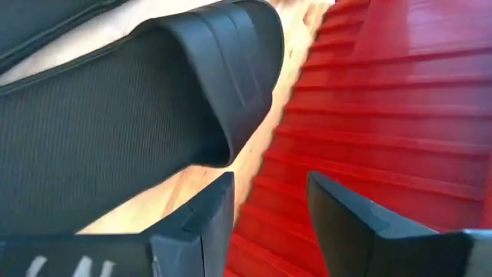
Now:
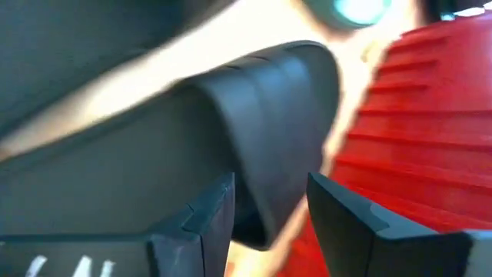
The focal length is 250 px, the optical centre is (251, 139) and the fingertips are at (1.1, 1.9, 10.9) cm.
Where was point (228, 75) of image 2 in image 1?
[188, 19]
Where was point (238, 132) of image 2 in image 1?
[203, 70]
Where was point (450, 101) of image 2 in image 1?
[377, 52]
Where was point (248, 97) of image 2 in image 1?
[208, 39]
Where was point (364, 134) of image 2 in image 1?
[306, 85]
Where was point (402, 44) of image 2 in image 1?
[336, 8]
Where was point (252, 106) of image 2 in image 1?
[212, 48]
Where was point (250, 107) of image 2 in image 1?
[211, 49]
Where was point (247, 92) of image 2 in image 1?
[207, 35]
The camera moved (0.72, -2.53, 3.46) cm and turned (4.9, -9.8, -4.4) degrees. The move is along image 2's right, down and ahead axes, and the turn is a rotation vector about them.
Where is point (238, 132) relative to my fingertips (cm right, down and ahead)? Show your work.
Match in image 1: (203, 70)
Lens distortion: small
Without the rotation = (203, 70) rotated by (-4.9, 9.8, 4.4) degrees = (251, 92)
Parallax in y = 92 - 132 = -40 px
Pixels from centre = 92 - 139 = -47 px
Depth = (focal length × move down - pixels from centre × move ahead) / parallax = (250 × (-2.53) - (-47) × 3.46) / (-40) = (-632.5 - (-162.62)) / (-40) = -469.88 / (-40) = 11.7 cm
Right of the camera = (x - centre x) × depth / focal length = (238 - 251) × 11.7 / 250 = -0.6 cm
Down from the camera = (y - centre y) × depth / focal length = (132 - 139) × 11.7 / 250 = -0.3 cm
From the fingertips = (right, down, depth) - fingertips = (-0.6, -0.3, 11.7) - (1.1, 1.9, 10.9) = (-1.7, -2.2, 0.8) cm
Would the fingertips close on that exact spot? maybe
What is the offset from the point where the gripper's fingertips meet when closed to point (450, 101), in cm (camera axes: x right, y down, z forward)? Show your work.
Match in image 1: (377, 52)
Lens distortion: small
Without the rotation = (377, 52) rotated by (-4.9, 9.8, 4.4) degrees = (438, 79)
Parallax in y = 79 - 101 = -22 px
Pixels from centre = 79 - 139 = -60 px
Depth = (focal length × move down - pixels from centre × move ahead) / parallax = (250 × (-2.53) - (-60) × 3.46) / (-22) = (-632.5 - (-207.6)) / (-22) = -424.9 / (-22) = 19.3 cm
Right of the camera ≈ 15.6 cm
Down from the camera ≈ -2.9 cm
From the fingertips = (right, down, depth) - fingertips = (15.6, -2.9, 19.3) - (1.1, 1.9, 10.9) = (14.5, -4.8, 8.4) cm
Would the fingertips close on that exact spot? no
